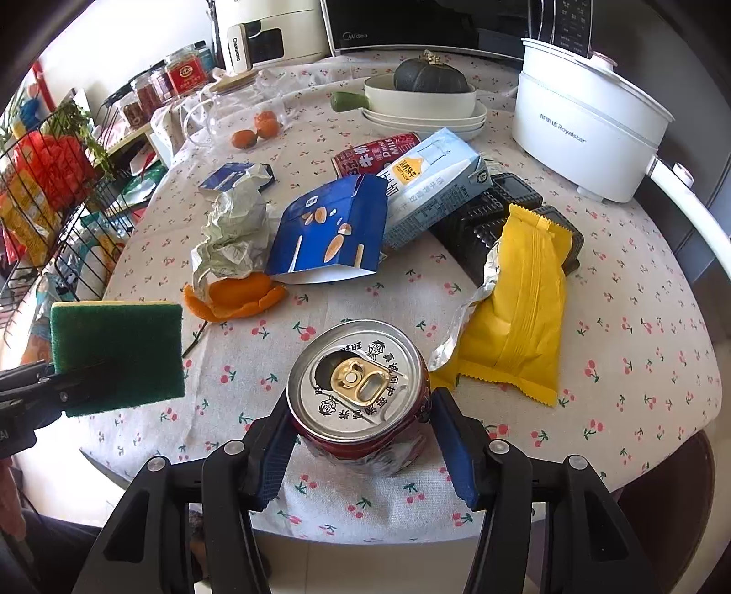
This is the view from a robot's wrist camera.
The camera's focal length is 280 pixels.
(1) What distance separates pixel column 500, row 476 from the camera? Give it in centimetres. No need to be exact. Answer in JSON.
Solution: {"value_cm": 6}
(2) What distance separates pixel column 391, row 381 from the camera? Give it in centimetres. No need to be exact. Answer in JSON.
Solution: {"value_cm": 9}
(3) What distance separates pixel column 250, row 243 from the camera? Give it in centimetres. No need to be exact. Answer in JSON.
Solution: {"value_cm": 19}
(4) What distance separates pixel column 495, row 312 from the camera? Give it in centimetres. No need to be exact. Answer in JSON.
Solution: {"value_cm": 15}
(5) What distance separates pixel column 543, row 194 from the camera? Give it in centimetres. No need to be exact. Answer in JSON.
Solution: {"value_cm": 25}
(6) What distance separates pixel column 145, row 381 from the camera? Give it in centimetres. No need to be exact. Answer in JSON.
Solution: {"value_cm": 12}
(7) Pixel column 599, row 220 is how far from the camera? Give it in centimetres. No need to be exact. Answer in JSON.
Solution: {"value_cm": 23}
